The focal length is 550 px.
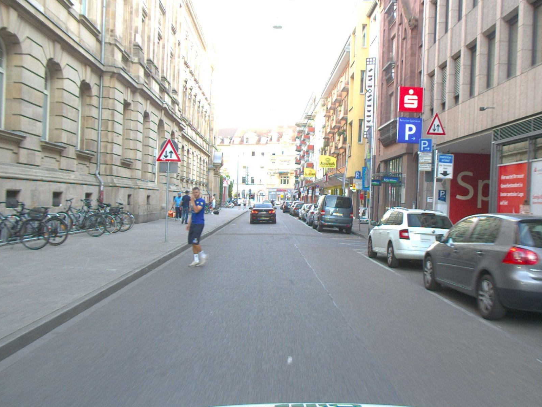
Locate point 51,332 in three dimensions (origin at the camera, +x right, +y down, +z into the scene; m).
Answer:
(-2.49, 1.40, 6.31)

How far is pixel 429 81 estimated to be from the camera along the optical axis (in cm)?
2693

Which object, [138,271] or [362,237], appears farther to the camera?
[362,237]

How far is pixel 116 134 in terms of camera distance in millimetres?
24823

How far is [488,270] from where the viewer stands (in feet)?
26.4

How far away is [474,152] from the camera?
26908 mm

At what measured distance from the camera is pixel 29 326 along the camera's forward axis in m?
6.05

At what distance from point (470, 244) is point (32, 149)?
14291 mm

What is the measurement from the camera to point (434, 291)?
9866 millimetres

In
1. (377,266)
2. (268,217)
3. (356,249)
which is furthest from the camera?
(268,217)

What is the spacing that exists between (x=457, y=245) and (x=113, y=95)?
62.5ft

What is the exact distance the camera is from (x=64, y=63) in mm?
19983

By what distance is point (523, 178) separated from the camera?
16.7 meters

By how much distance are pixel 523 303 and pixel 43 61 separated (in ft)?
53.7

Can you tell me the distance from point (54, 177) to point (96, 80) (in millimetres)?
6368

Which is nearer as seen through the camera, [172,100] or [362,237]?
[362,237]

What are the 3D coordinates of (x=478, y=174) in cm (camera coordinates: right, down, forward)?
(1033, -140, 2694)

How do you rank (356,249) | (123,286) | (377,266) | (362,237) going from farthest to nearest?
(362,237)
(356,249)
(377,266)
(123,286)

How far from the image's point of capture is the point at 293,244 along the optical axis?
749 inches

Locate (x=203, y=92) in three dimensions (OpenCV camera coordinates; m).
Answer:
(-7.52, -11.86, 61.61)

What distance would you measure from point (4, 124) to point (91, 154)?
6477 mm

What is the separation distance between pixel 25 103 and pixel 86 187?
18.5 ft

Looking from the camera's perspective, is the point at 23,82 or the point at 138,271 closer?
the point at 138,271
